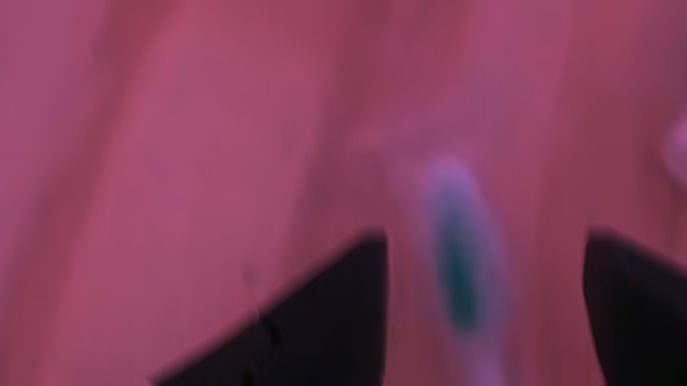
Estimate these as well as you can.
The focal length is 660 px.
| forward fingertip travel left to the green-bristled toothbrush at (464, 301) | 0.8 cm. |
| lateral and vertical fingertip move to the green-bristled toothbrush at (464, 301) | 0.2 cm to the left, 1.4 cm down. |
